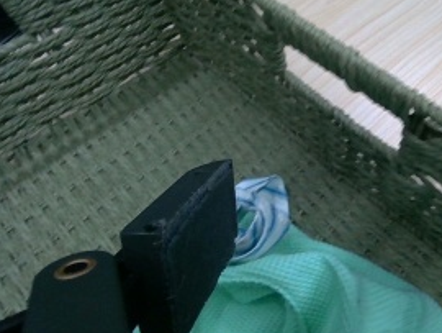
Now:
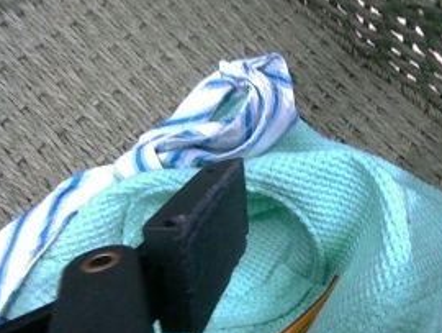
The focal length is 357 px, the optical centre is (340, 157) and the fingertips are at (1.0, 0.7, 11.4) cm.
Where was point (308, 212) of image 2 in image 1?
[294, 296]
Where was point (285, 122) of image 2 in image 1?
[280, 231]
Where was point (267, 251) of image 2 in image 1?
[266, 328]
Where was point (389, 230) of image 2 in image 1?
[344, 307]
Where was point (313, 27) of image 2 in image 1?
[303, 151]
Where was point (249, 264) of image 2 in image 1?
out of view
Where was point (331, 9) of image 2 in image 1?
[315, 138]
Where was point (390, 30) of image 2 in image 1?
[354, 156]
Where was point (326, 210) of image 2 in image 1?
[307, 295]
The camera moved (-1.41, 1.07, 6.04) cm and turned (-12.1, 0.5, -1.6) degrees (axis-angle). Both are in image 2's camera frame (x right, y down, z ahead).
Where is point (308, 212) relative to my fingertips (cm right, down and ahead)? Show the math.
Match in image 1: (294, 296)
Lens distortion: small
Corrected for the turn = (294, 296) rotated by (12.1, -0.5, 1.6) degrees = (291, 213)
Shift in x = 291 − 308 = -17 px
Pixels from centre = 291 − 340 = -49 px
Depth = (focal length × move right − pixels from centre × move ahead) / shift = (357 × (-1.41) − (-49) × 6.04) / (-17) = (-503.37 − (-295.96)) / (-17) = -207.41 / (-17) = 12.2 cm
Right of the camera = (x − centre x) × depth / focal length = (308 − 340) × 12.2 / 357 = -1.1 cm
Down from the camera = (y − centre y) × depth / focal length = (212 − 157) × 12.2 / 357 = 1.9 cm
From the fingertips = (right, down, depth) − fingertips = (-1.1, 1.9, 12.2) − (1.0, 0.7, 11.4) = (-2.1, 1.2, 0.8) cm
Between the fingers? maybe
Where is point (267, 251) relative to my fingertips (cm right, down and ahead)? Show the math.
Match in image 1: (266, 328)
Lens distortion: small
Corrected for the turn = (266, 328) rotated by (12.1, -0.5, 1.6) degrees = (265, 241)
Shift in y = 241 − 251 = -10 px
Pixels from centre = 241 − 157 = 84 px
Depth = (focal length × move down − pixels from centre × move ahead) / shift = (357 × 1.07 − 84 × 6.04) / (-10) = (381.99 − 507.36) / (-10) = -125.37 / (-10) = 12.5 cm
Right of the camera = (x − centre x) × depth / focal length = (267 − 340) × 12.5 / 357 = -2.6 cm
Down from the camera = (y − centre y) × depth / focal length = (251 − 157) × 12.5 / 357 = 3.3 cm
From the fingertips = (right, down, depth) − fingertips = (-2.6, 3.3, 12.5) − (1.0, 0.7, 11.4) = (-3.6, 2.6, 1.1) cm
Between the fingers? no
